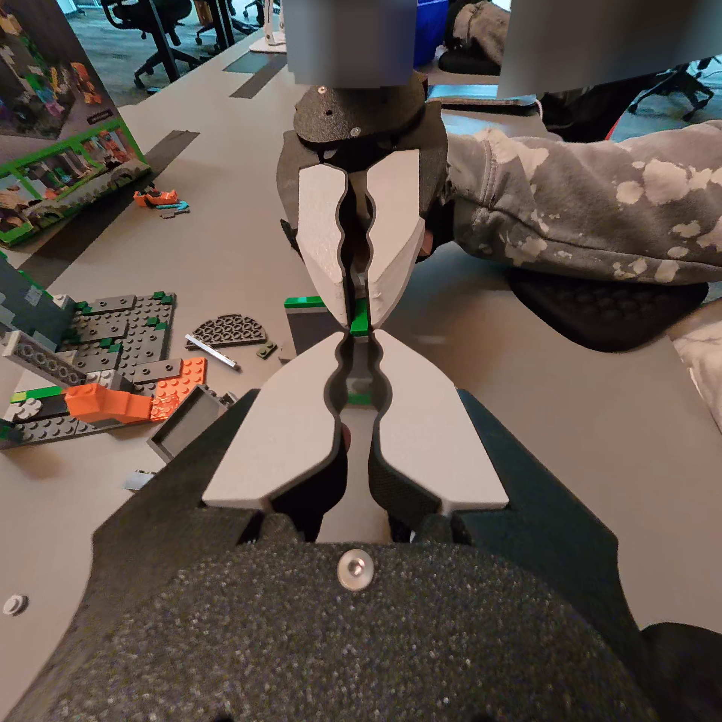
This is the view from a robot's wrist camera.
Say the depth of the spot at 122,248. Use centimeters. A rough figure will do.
Roughly 32 centimeters.
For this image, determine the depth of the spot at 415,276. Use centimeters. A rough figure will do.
Maybe 30 centimeters.
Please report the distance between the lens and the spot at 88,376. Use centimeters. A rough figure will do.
The camera is 20 centimeters from the spot at 88,376.
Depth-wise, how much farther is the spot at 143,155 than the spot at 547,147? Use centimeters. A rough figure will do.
Around 21 centimeters deeper.
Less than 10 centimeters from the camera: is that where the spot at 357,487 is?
No.
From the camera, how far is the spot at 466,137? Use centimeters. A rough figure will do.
Close to 23 centimeters.
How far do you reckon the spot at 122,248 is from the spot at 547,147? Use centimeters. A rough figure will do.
Looks like 41 centimeters.
